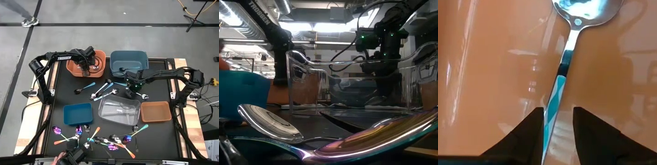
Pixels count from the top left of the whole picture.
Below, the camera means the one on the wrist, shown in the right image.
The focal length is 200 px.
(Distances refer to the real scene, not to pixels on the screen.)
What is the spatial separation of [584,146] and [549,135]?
0.054 metres

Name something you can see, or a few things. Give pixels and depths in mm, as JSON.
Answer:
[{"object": "spoon", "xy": [577, 8], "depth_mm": 112}]

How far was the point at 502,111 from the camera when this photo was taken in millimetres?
140

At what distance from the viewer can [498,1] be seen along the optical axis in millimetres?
120

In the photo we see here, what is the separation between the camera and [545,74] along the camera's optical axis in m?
0.128

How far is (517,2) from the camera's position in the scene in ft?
0.392

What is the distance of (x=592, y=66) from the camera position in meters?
0.122

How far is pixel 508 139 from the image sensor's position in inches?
2.68

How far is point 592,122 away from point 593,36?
55 mm

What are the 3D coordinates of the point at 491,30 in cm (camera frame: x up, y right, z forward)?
(3.3, -3.6, 12.6)

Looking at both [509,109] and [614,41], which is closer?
[614,41]

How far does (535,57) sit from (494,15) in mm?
36

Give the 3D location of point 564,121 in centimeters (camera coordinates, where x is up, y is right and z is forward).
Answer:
(-2.6, 1.1, 13.5)

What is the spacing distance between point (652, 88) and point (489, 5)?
0.357 feet

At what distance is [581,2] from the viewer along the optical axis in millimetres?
111

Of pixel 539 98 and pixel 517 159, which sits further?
pixel 539 98

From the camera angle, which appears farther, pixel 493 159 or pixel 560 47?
pixel 560 47

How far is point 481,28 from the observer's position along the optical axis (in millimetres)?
126
